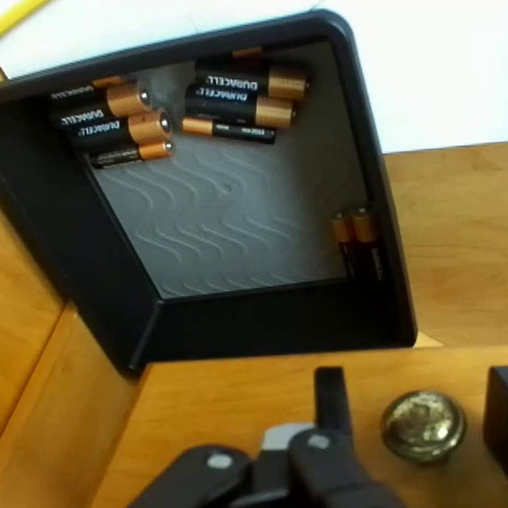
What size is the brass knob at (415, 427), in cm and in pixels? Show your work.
Actual size: about 2.1 cm
Edges: (382, 427), (465, 427)
Size in the image = 465 - 382 = 83 px
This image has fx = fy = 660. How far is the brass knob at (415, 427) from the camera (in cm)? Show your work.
Distance from the camera = focal length * actual size / size in the image = 660 * 2.1 / 83 = 16.7 cm
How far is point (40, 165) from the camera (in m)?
0.310
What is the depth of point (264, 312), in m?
0.372
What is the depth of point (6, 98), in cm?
26.3
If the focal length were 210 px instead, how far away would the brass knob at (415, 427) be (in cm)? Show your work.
Distance from the camera = focal length * actual size / size in the image = 210 * 2.1 / 83 = 5.3 cm
